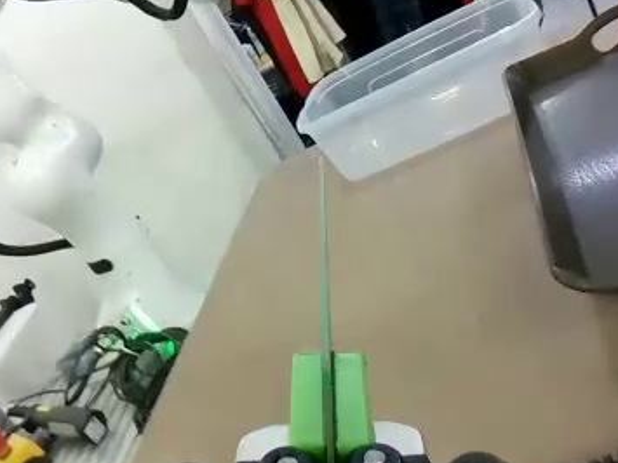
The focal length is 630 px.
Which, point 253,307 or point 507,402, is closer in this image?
point 507,402

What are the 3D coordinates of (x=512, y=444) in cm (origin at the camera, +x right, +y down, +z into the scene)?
(11.9, 12.6, 34.2)

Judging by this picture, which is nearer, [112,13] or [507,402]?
[507,402]

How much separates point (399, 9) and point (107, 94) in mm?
993

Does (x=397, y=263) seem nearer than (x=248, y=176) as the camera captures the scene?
Yes

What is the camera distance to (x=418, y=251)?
58.4 cm

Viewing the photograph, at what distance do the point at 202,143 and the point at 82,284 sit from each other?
24.13 inches

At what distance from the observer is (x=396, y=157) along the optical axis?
0.77 meters

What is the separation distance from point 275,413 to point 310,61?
1.68m

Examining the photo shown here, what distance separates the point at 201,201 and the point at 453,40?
1.43 m

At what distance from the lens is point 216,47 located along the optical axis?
2.14m

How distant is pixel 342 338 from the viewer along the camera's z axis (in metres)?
0.53

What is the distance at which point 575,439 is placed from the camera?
0.32m

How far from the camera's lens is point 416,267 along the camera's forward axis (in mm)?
562

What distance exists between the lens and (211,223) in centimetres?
217.5

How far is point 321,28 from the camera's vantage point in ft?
6.40

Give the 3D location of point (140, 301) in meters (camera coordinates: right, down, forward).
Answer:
(-0.275, 0.116, 0.994)

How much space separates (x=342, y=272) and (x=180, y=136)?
151.9cm

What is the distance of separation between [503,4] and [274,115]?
1616mm

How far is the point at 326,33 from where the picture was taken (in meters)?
1.96

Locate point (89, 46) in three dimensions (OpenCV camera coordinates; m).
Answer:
(-0.726, -0.607, 1.924)

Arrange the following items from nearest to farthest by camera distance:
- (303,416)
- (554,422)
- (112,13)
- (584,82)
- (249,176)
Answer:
1. (303,416)
2. (554,422)
3. (584,82)
4. (112,13)
5. (249,176)

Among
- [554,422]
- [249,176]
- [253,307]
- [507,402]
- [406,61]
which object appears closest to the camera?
[554,422]
